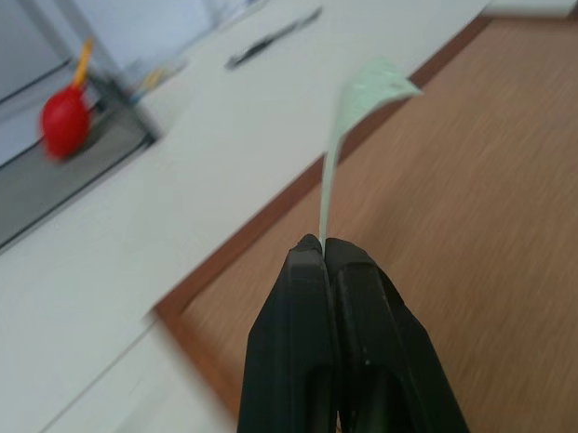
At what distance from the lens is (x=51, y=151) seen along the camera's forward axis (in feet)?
1.411

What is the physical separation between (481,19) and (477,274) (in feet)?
0.981

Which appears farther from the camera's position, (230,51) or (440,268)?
(230,51)

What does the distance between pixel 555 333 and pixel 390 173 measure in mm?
133

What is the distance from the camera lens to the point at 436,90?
0.974ft

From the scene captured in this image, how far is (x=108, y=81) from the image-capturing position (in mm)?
410

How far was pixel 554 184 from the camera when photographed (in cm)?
20.3

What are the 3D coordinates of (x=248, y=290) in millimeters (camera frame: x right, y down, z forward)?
(-25, 45, 220)

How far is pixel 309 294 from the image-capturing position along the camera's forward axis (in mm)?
68

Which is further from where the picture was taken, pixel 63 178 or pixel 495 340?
pixel 63 178

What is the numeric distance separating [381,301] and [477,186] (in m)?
0.183

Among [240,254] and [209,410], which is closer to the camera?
[209,410]

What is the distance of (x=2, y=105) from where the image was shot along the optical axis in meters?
0.457

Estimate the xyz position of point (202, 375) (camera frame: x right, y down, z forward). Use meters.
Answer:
(-0.045, 0.083, 0.187)

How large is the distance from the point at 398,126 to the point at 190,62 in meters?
0.394

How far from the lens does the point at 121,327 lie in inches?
9.52

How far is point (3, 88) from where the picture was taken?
1.482 feet
